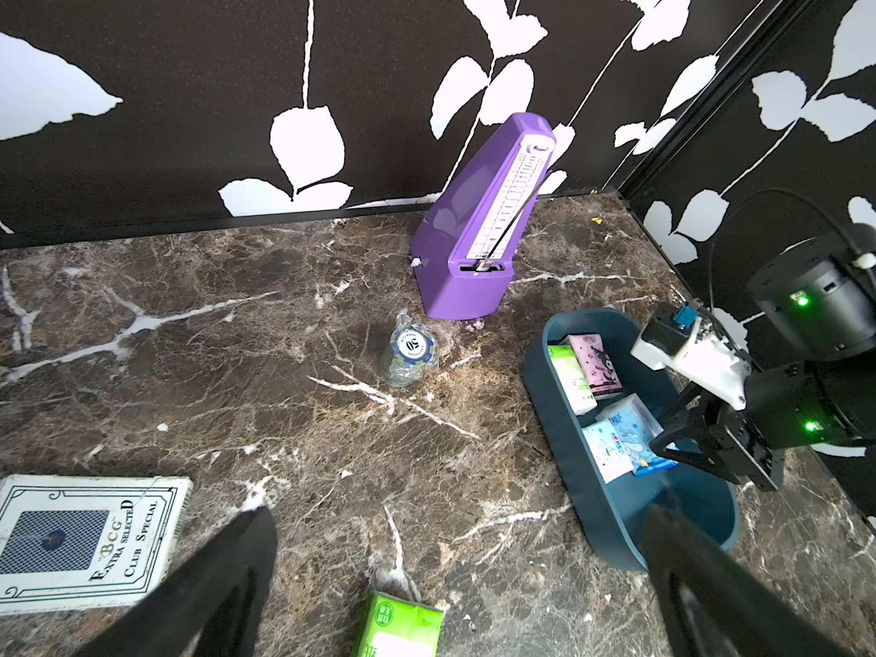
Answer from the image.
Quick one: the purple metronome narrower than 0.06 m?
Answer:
No.
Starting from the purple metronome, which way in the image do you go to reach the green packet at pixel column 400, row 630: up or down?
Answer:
down
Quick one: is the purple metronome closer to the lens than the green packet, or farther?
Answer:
farther
